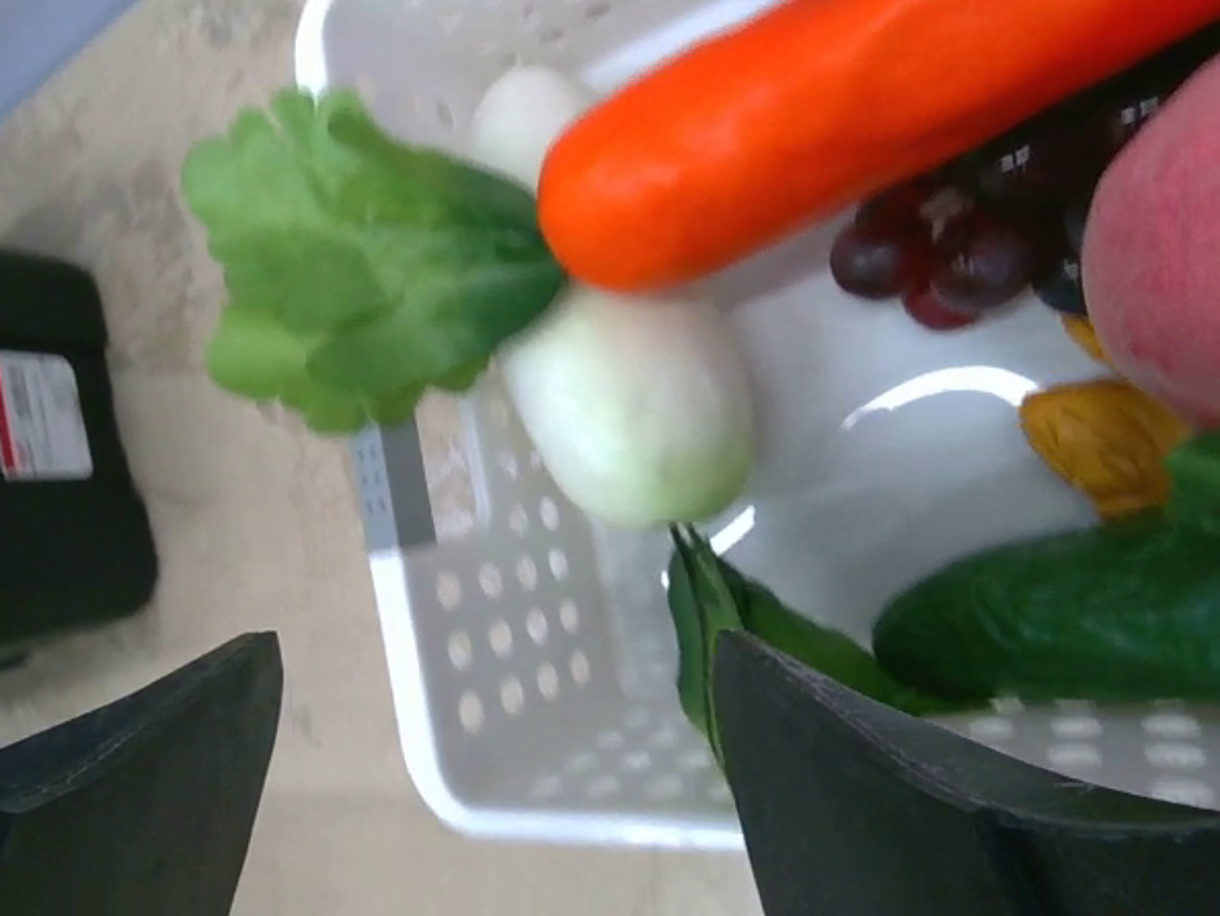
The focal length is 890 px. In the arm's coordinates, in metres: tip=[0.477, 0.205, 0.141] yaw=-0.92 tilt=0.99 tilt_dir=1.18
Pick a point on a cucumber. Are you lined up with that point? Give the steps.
Cucumber: at (1136, 608)
Where the gripper would land, going straight down: (689, 606)
Offset right in the picture ≈ 0.086 m
Offset up in the picture ≈ 0.006 m
Picture right, in the arm's axes = (cos(yaw), sin(yaw)) = (cos(-0.92), sin(-0.92)) = (0.606, -0.796)
Picture up, in the arm's axes = (-sin(yaw), cos(yaw)) = (0.796, 0.606)
Move = offset right × picture right + offset up × picture up = 0.086 × (0.606, -0.796) + 0.006 × (0.796, 0.606) = (0.057, -0.065) m
Goal = tip + move = (0.477, 0.205) + (0.057, -0.065) = (0.534, 0.140) m
Distance to move = √(0.057² + (-0.065)²) = 0.086 m
Lined up (within 0.02 m)? 0.086 ≥ 0.02, so no
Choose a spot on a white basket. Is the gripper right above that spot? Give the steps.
White basket: at (555, 752)
Where the gripper would land, going straight down: (689, 606)
Offset right in the picture ≈ -0.035 m
Offset up in the picture ≈ -0.038 m
Picture right, in the arm's axes = (cos(yaw), sin(yaw)) = (cos(-0.92), sin(-0.92)) = (0.606, -0.796)
Picture up, in the arm's axes = (-sin(yaw), cos(yaw)) = (0.796, 0.606)
Move = offset right × picture right + offset up × picture up = -0.035 × (0.606, -0.796) + (-0.038) × (0.796, 0.606) = (-0.051, 0.005) m
Goal = tip + move = (0.477, 0.205) + (-0.051, 0.005) = (0.426, 0.210) m
Distance to move = √((-0.051)² + 0.005²) = 0.051 m
Lined up (within 0.02 m)? 0.051 ≥ 0.02, so no
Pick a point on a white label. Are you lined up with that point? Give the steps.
White label: at (35, 424)
Where the gripper would land, going straight down: (689, 606)
Offset right in the picture ≈ -0.296 m
Offset up in the picture ≈ 0.058 m
Picture right, in the arm's axes = (cos(yaw), sin(yaw)) = (cos(-0.92), sin(-0.92)) = (0.606, -0.796)
Picture up, in the arm's axes = (-sin(yaw), cos(yaw)) = (0.796, 0.606)
Move = offset right × picture right + offset up × picture up = -0.296 × (0.606, -0.796) + 0.058 × (0.796, 0.606) = (-0.133, 0.271) m
Goal = tip + move = (0.477, 0.205) + (-0.133, 0.271) = (0.344, 0.476) m
Distance to move = √((-0.133)² + 0.271²) = 0.302 m
Lined up (within 0.02 m)? 0.302 ≥ 0.02, so no
